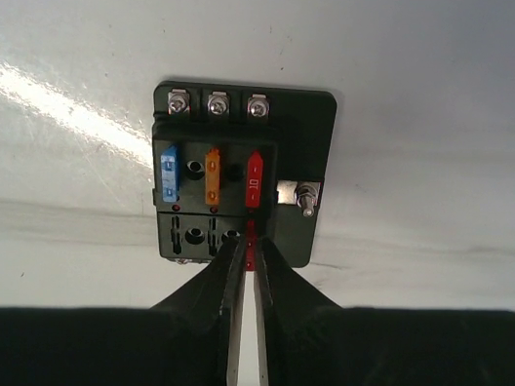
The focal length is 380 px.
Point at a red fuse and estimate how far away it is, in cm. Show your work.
Position in the image: (255, 166)
Edge pixels: (252, 208), (256, 151)
Apparent size = √((256 − 252)² + (208 − 151)²) = 57 px
True size ≈ 2.3 cm
Distance = focal length × true size ÷ apparent size = 380 × 2.3 ÷ 57 = 15.3 cm
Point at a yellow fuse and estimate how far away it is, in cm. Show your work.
Position in the image: (213, 166)
Edge pixels: (212, 148), (212, 205)
Apparent size = 205 − 148 = 57 px
True size ≈ 2.3 cm
Distance = focal length × true size ÷ apparent size = 380 × 2.3 ÷ 57 = 15.3 cm
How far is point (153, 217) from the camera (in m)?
0.18
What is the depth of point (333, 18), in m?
0.14
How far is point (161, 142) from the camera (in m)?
0.14
